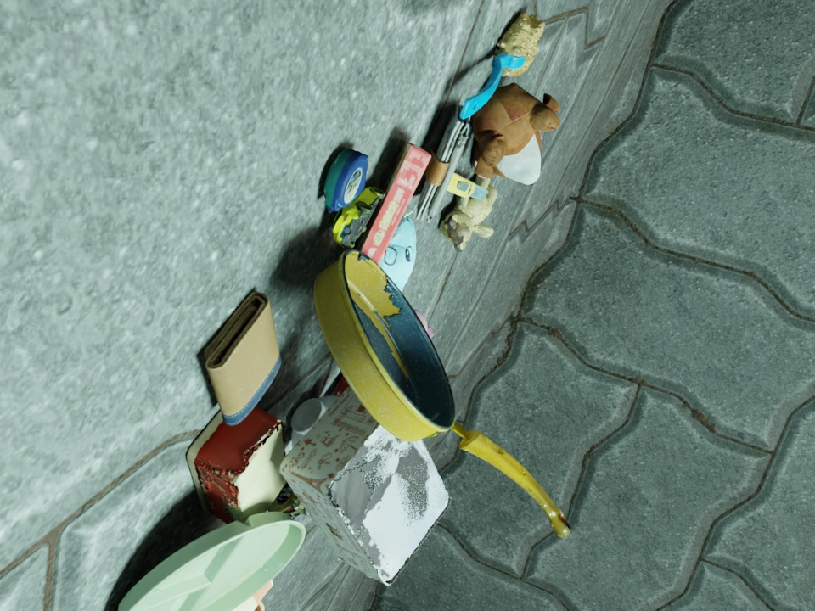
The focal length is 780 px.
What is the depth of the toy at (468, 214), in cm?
122.4
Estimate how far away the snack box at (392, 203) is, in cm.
84.9
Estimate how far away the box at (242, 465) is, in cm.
81.8
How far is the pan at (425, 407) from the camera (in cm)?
76.2
